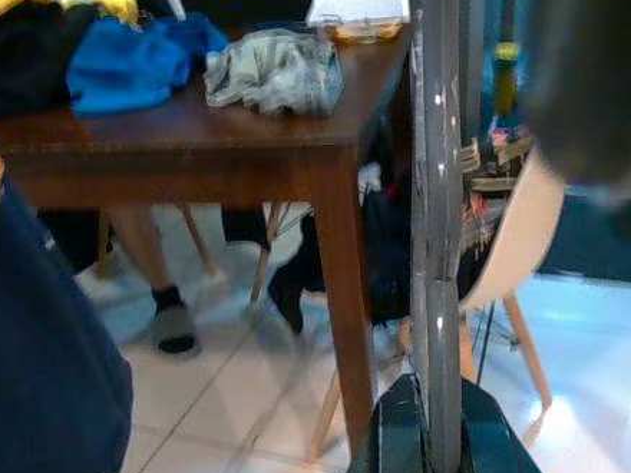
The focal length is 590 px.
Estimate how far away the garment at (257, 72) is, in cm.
76.3
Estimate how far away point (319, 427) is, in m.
1.237
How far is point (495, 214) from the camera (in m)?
0.777
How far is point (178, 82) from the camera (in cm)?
80.6
